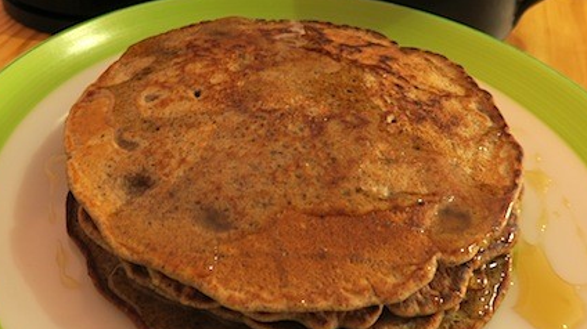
I want to know how far the pancake located at (292,196) is from the camera. Use a full sentence. The distance from the camera to the pancake located at (292,196) is 29.0 centimeters.
